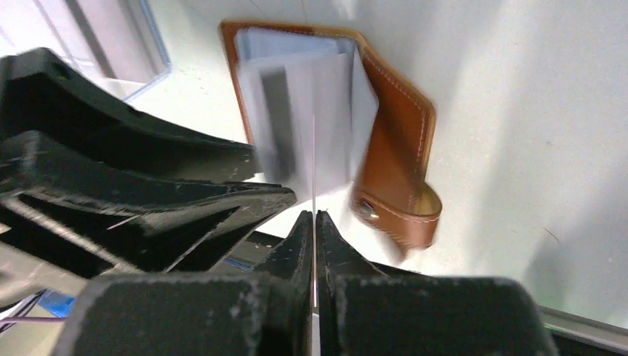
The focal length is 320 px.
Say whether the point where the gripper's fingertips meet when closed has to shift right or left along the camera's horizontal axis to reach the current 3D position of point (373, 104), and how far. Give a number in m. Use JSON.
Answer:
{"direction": "right", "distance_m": 0.031}

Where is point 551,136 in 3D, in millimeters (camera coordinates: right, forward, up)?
(118, 158, 22)

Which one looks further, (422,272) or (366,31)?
(422,272)

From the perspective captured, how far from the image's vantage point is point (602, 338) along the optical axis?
0.23 meters

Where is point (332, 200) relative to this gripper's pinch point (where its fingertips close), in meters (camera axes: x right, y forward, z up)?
(0.013, 0.110, 0.000)

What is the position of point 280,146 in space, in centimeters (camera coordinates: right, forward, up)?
(-1.8, 16.3, 1.7)

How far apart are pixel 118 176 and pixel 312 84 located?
94mm

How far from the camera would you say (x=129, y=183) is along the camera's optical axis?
0.12 meters

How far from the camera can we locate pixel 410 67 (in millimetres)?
165

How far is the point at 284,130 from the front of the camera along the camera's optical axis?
0.16 meters

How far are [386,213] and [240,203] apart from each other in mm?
113

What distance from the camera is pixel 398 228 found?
0.23 metres

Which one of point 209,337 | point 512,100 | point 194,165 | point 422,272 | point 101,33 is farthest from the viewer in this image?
point 422,272

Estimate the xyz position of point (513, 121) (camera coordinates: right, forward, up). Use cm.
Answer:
(10.0, 16.1, 3.0)

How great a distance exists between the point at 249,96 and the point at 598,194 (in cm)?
18.8

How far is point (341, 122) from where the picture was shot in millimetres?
178

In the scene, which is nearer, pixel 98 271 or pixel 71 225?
pixel 71 225

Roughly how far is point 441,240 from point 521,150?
0.305 ft

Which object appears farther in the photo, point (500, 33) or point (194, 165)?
point (194, 165)

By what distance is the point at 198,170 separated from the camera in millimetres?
179

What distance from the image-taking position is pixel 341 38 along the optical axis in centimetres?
16.8

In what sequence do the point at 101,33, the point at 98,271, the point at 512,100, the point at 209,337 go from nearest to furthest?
the point at 209,337, the point at 98,271, the point at 512,100, the point at 101,33

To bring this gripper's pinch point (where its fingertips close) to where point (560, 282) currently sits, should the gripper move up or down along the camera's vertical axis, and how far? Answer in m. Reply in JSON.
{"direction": "down", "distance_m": 0.054}

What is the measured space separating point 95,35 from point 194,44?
0.07 meters

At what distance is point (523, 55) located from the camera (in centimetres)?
14.1

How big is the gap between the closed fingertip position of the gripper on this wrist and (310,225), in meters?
0.03
